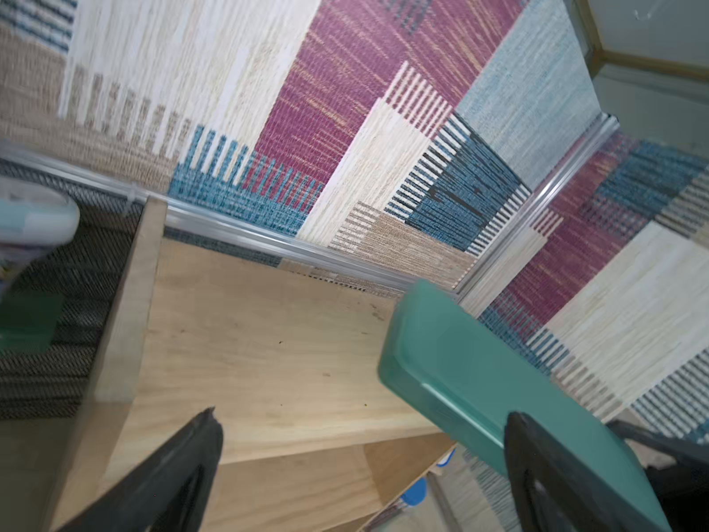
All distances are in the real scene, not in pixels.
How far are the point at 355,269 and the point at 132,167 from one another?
1.282ft

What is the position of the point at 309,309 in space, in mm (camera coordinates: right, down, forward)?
(-49, 44, 331)

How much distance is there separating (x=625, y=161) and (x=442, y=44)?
0.561 metres

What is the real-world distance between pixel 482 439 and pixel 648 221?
0.772 metres

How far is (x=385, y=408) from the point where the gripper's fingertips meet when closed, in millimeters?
206

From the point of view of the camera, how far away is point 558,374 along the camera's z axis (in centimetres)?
68.6

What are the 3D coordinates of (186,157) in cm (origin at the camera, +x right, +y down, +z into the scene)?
(-21.5, -13.1, 38.9)

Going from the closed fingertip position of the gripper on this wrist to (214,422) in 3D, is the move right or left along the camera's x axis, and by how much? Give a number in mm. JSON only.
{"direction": "left", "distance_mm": 47}

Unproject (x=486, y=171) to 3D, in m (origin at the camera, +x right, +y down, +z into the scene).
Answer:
(0.286, -0.192, 0.628)

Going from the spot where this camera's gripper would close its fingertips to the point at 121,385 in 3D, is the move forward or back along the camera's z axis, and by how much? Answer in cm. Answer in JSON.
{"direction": "forward", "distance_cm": 4.0}

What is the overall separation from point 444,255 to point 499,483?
1.767 ft

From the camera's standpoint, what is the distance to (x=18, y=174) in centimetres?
31.2

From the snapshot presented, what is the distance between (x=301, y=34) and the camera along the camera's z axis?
0.348 metres

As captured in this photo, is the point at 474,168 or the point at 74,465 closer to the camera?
the point at 74,465

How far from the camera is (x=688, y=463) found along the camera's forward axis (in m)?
0.182

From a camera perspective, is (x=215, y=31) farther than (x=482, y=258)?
No

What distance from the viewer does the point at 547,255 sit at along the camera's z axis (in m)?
0.755

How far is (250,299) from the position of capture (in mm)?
290

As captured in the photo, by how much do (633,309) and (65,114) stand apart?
96.0 centimetres

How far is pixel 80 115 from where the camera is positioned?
323mm

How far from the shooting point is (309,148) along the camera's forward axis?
0.443 metres

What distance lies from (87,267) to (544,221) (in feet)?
3.130

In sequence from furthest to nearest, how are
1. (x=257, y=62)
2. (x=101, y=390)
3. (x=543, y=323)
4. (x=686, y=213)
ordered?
(x=543, y=323), (x=686, y=213), (x=257, y=62), (x=101, y=390)

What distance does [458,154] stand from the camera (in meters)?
0.566

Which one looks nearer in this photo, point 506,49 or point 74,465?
point 74,465

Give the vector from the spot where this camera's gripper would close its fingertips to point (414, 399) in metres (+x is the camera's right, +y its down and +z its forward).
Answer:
(0.021, 0.003, 0.027)

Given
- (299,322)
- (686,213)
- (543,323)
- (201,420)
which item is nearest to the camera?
(201,420)
